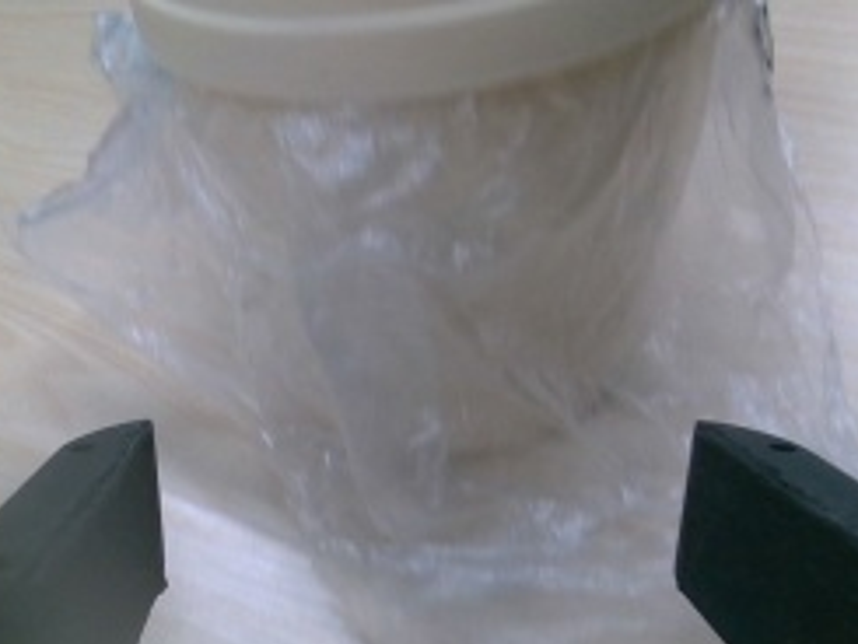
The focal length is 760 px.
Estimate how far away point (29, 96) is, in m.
0.427
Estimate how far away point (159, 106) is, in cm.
16.9
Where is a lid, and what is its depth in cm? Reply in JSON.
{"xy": [320, 50], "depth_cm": 13.1}
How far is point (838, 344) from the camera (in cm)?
23.7
